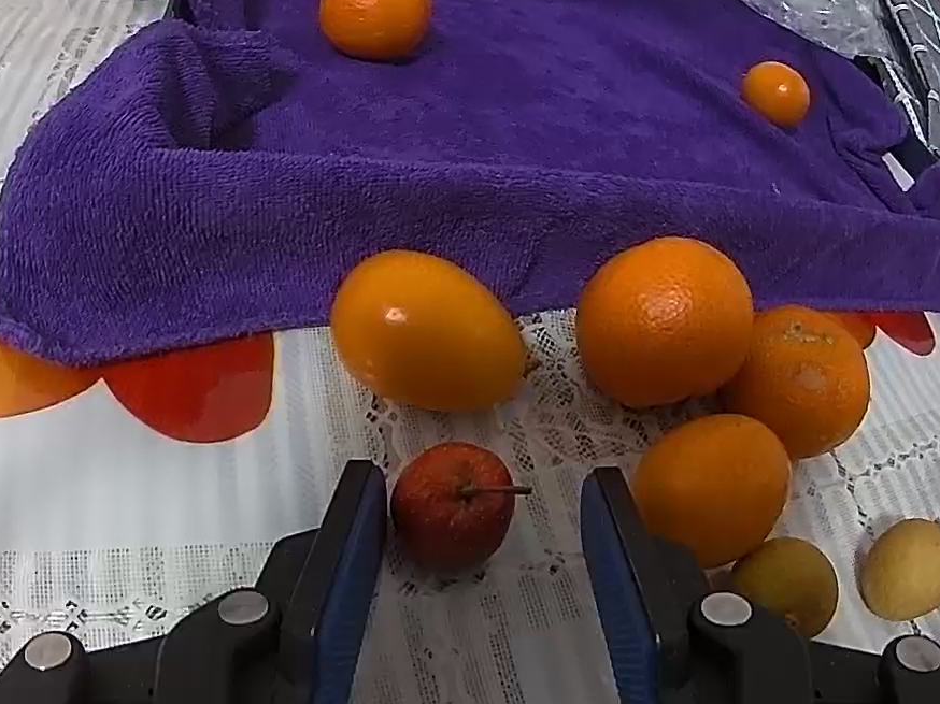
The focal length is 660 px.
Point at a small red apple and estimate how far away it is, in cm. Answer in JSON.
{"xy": [453, 503], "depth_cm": 11.2}
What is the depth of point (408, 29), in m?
0.215
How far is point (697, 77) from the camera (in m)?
0.275
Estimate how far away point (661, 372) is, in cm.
13.9
